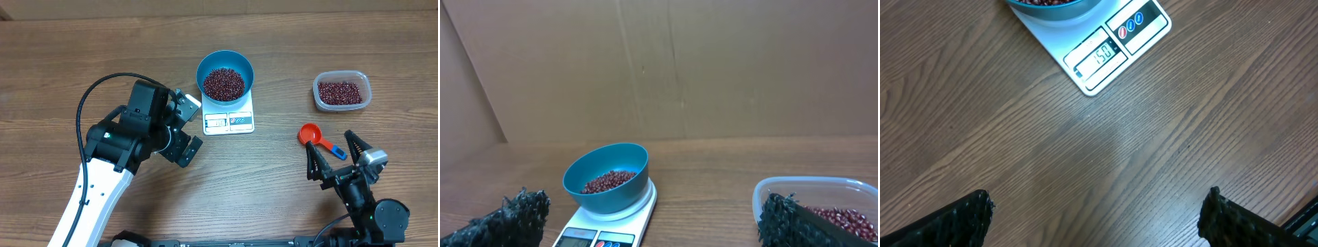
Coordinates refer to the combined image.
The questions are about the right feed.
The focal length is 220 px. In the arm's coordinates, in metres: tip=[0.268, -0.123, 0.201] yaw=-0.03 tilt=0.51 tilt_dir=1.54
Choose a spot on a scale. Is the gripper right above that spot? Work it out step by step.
Scale: at (1115, 47)
Where the gripper would land: (1098, 157)
Error right in the image ≈ 0.021 m
Error up in the image ≈ 0.144 m
Image right, in the arm's axes = (cos(yaw), sin(yaw)) = (cos(-0.03), sin(-0.03)) = (1.000, -0.030)
Image up, in the arm's axes = (-sin(yaw), cos(yaw)) = (0.030, 1.000)
Move = error right × image right + error up × image up = 0.021 × (1.000, -0.030) + 0.144 × (0.030, 1.000) = (0.025, 0.143) m
Target = tip + move = (0.268, -0.123) + (0.025, 0.143) = (0.293, 0.020) m
Length of the move = √(0.025² + 0.143²) = 0.145 m
Lined up (within 0.02 m)? 0.145 ≥ 0.02, so no
